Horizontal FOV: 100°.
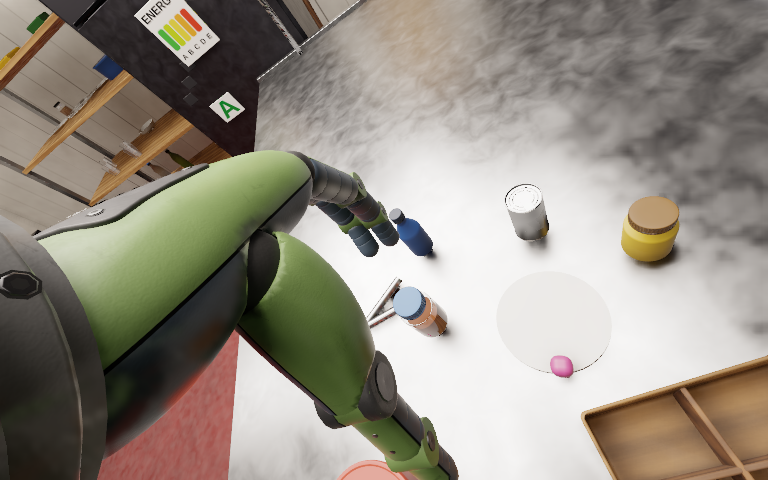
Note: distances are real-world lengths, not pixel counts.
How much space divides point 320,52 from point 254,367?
138.6 cm

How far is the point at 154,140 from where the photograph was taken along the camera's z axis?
2.498 metres

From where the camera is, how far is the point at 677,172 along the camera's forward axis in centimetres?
51.2

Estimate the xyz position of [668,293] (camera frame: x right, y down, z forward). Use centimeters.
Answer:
(38.9, 7.3, 44.4)

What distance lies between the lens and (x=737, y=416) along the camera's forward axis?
1.176 ft

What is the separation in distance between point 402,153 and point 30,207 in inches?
178.00

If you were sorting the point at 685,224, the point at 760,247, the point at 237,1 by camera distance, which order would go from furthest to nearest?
the point at 237,1 > the point at 685,224 > the point at 760,247

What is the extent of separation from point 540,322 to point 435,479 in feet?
1.403

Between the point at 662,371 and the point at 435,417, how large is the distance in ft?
1.019

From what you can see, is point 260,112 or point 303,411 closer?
point 303,411

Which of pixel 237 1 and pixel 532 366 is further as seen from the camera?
pixel 237 1

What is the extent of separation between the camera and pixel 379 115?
1.007m

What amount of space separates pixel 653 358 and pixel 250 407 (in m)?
0.727

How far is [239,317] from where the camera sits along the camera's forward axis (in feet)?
0.232

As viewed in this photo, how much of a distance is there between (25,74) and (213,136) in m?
1.994

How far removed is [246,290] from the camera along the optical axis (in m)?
0.073

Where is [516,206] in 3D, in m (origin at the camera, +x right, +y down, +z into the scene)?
(0.212, -0.054, 0.519)

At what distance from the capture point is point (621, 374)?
427mm

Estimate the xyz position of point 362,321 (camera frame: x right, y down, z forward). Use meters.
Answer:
(-0.006, 0.024, 0.096)

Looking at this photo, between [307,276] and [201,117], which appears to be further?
[201,117]

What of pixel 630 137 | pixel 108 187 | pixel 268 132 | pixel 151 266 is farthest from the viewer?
pixel 108 187

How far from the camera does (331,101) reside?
121.1 cm

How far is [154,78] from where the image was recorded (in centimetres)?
164.4
